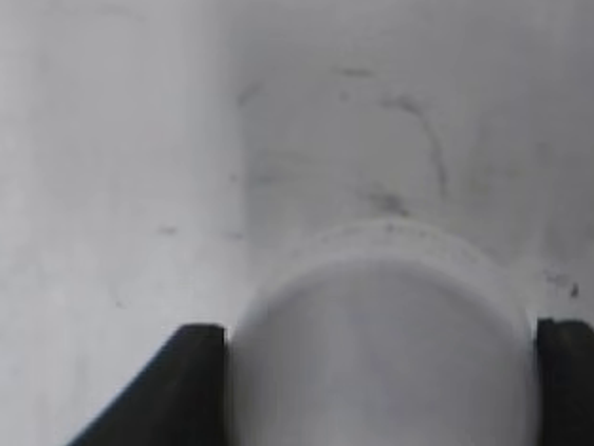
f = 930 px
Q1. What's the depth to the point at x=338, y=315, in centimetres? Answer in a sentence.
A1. In this image, the depth of the point at x=338, y=315 is roughly 11 cm.

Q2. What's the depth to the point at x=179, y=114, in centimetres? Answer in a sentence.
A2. In this image, the depth of the point at x=179, y=114 is roughly 13 cm.

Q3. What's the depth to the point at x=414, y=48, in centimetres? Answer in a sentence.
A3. In this image, the depth of the point at x=414, y=48 is roughly 12 cm.

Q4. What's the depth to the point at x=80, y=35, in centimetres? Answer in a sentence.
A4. In this image, the depth of the point at x=80, y=35 is roughly 13 cm.

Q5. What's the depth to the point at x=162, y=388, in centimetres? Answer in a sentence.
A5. In this image, the depth of the point at x=162, y=388 is roughly 10 cm.

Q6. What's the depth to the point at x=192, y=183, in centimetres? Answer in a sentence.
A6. In this image, the depth of the point at x=192, y=183 is roughly 13 cm.

